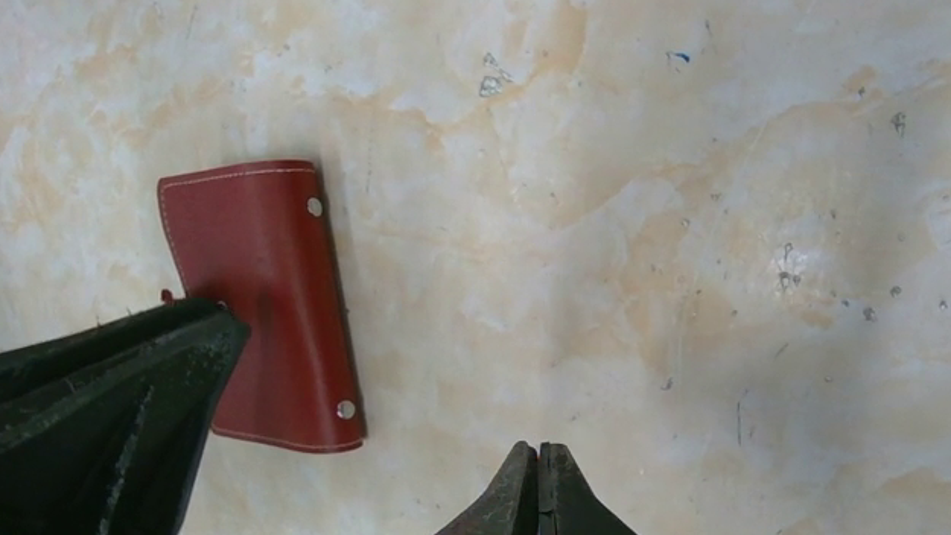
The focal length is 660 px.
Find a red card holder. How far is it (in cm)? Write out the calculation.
Position in the image: (244, 213)
Endpoints: (234, 166), (287, 447)
Apparent size = sqrt((287 - 234)^2 + (447 - 166)^2) = 286 px
Actual size: about 10.3 cm
Depth = focal length * actual size / apparent size = 660 * 10.3 / 286 = 23.8 cm
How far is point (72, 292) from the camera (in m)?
0.345
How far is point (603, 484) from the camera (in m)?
0.202
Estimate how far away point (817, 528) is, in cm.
17.2
